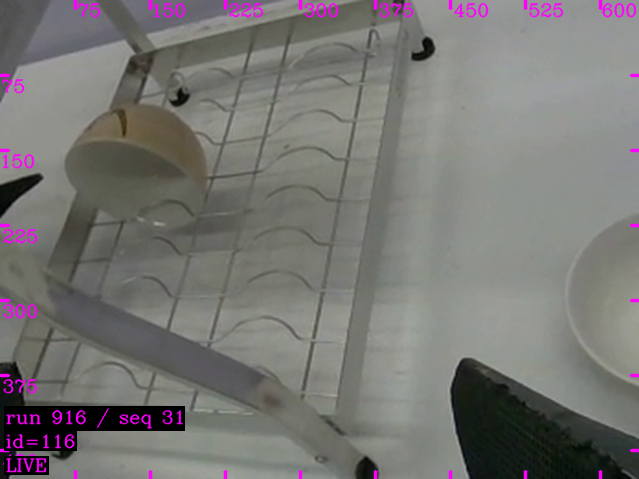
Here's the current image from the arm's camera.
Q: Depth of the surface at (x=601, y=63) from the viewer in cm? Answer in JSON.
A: {"estimate_cm": 58.0}
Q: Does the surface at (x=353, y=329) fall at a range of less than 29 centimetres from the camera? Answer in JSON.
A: {"estimate": false}
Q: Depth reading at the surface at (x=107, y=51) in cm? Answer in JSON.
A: {"estimate_cm": 87.3}
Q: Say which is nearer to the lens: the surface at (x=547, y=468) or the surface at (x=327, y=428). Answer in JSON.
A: {"estimate": "surface at (x=547, y=468)"}
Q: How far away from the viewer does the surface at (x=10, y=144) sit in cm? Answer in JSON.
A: {"estimate_cm": 85.3}
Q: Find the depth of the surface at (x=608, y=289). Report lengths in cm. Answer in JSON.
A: {"estimate_cm": 45.0}
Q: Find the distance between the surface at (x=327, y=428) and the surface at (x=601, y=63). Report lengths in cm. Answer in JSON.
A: {"estimate_cm": 36.1}
